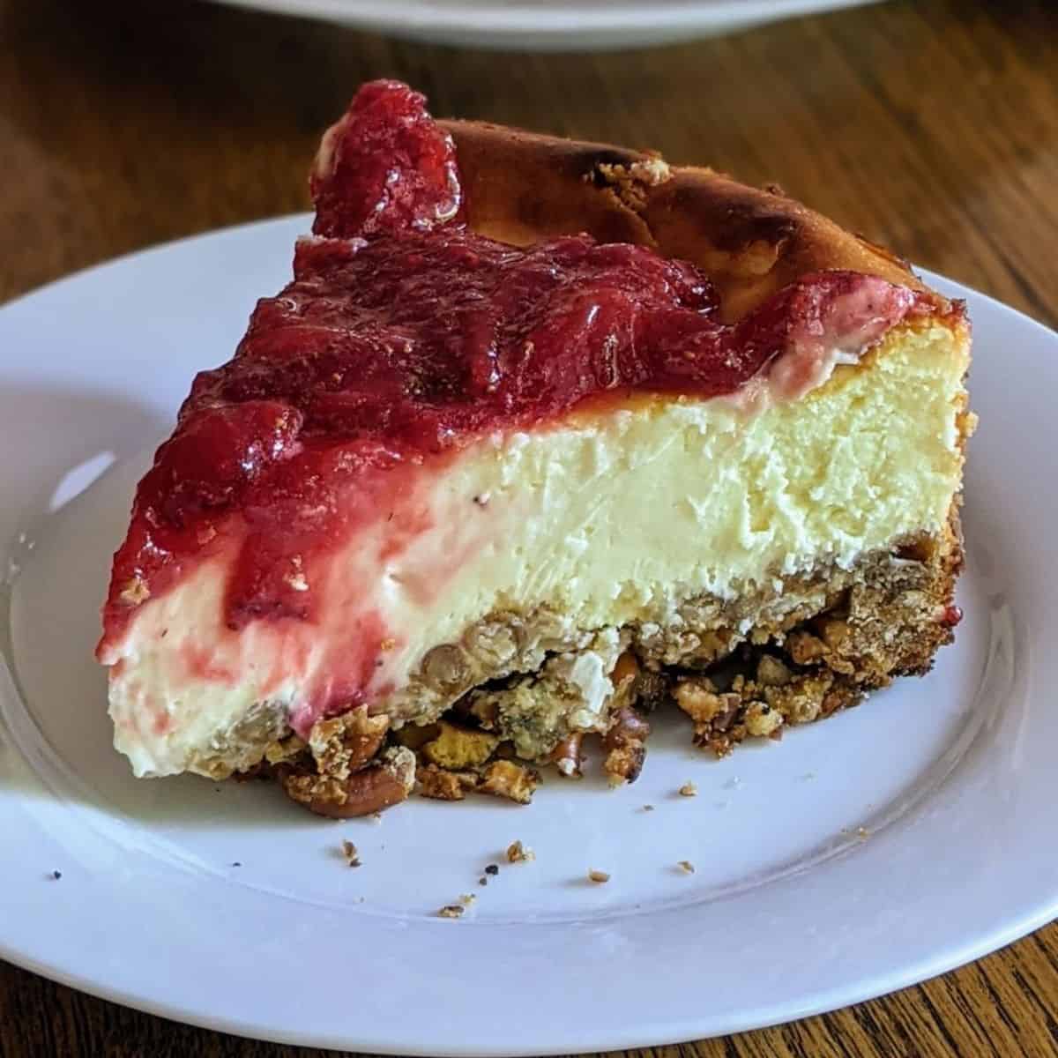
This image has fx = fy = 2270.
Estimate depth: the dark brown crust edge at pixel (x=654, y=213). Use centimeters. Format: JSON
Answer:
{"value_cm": 30.6}
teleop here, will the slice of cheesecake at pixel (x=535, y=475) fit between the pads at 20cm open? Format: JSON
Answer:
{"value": true}
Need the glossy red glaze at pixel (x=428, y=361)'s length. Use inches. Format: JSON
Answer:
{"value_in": 3.8}
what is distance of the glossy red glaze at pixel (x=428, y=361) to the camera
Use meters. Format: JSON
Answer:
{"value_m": 0.279}
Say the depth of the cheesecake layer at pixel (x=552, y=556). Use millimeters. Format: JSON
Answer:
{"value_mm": 284}
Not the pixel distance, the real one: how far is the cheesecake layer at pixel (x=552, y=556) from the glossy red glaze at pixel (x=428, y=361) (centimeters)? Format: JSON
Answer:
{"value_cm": 2.9}
